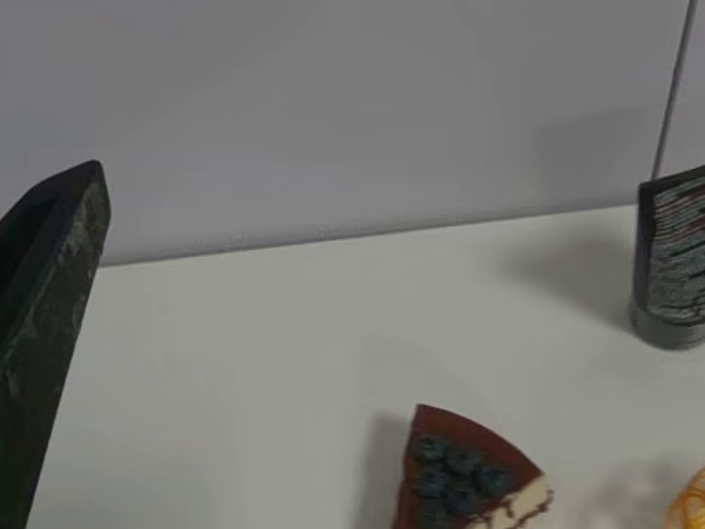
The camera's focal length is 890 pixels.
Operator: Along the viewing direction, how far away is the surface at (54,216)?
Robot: 0.11 meters, roughly.
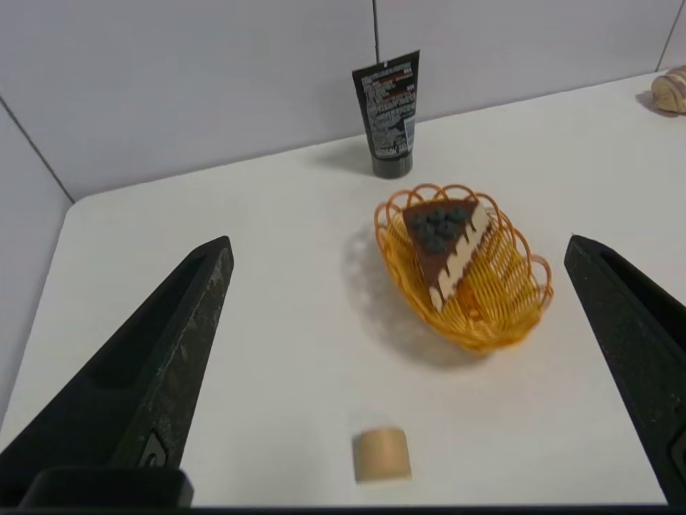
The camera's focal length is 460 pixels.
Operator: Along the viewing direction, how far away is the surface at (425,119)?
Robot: 0.61 meters, roughly.
